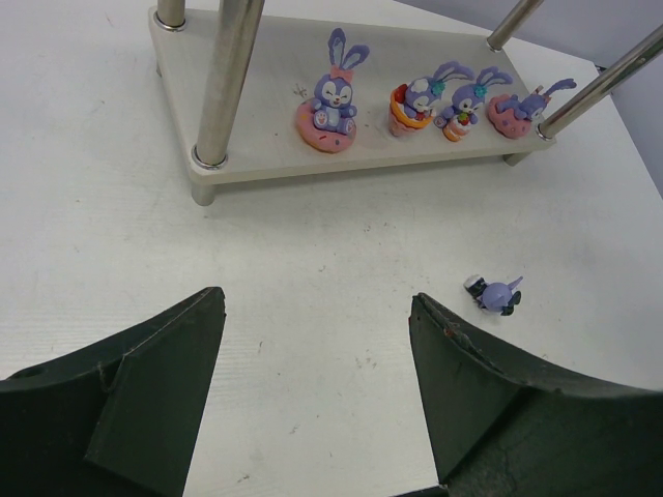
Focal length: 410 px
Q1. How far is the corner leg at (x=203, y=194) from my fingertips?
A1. approx. 265 mm

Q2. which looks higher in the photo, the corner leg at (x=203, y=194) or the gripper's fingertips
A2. the corner leg at (x=203, y=194)

